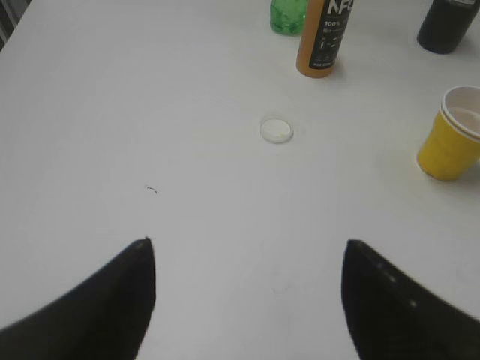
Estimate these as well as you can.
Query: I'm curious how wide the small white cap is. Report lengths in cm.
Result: 4.0cm
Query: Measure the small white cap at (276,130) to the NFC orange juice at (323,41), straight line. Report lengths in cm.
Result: 12.3cm
